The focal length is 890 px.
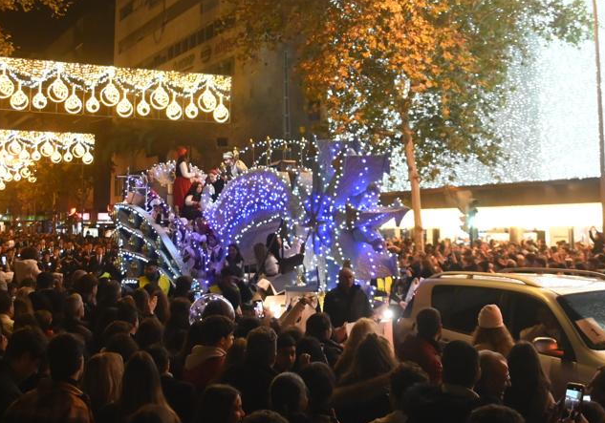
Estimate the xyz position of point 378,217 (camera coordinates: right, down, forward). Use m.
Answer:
(1.32, 0.09, 15.54)

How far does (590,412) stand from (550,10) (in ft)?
97.4

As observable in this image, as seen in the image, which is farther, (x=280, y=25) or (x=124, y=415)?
(x=280, y=25)

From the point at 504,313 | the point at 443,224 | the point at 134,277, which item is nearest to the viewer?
the point at 504,313

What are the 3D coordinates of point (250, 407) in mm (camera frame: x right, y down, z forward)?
(-320, 1224, 5734)

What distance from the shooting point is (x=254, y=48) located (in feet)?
99.3

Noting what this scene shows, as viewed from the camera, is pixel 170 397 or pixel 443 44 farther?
pixel 443 44

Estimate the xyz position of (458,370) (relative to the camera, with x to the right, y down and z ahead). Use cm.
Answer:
(85, 86, 489)

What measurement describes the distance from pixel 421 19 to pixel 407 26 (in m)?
0.47

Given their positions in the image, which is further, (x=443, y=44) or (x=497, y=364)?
(x=443, y=44)

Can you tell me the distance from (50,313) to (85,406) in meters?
4.50

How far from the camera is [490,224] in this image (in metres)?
35.6

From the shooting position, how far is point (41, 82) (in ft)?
107

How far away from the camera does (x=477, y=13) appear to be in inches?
1154

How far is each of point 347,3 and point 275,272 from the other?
1278 centimetres

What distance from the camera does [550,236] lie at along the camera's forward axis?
3259cm

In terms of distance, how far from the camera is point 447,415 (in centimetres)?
475

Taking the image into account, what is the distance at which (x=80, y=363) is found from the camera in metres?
4.86

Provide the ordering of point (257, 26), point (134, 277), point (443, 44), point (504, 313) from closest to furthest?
point (504, 313)
point (134, 277)
point (443, 44)
point (257, 26)

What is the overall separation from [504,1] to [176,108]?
1366cm

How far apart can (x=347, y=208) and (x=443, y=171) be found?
24.6 meters

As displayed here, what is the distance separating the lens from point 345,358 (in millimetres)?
6401

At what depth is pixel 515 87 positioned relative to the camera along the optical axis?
3461cm
